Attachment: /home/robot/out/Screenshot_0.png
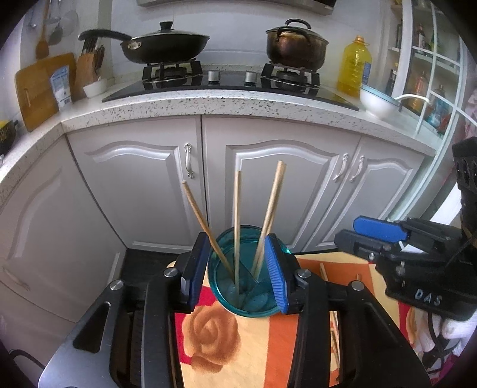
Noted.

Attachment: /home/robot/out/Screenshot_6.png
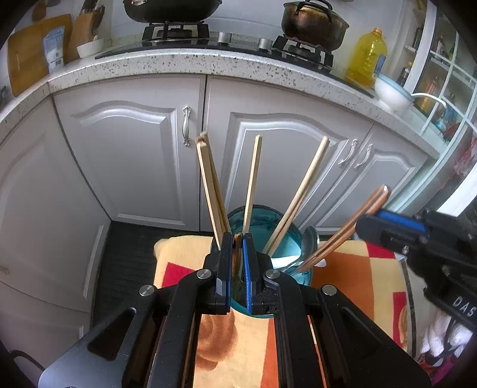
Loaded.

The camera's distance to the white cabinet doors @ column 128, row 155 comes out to 45.1 cm.
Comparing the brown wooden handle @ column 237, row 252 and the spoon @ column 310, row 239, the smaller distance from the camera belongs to the brown wooden handle.
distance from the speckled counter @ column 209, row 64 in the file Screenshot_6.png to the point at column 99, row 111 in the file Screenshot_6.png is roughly 29.8 cm
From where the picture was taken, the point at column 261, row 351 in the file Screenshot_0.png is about 22.8 cm away.
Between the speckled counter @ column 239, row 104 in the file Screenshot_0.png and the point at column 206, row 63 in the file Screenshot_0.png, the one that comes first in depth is the speckled counter @ column 239, row 104 in the file Screenshot_0.png.
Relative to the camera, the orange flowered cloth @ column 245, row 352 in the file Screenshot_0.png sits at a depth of 22.7 cm.
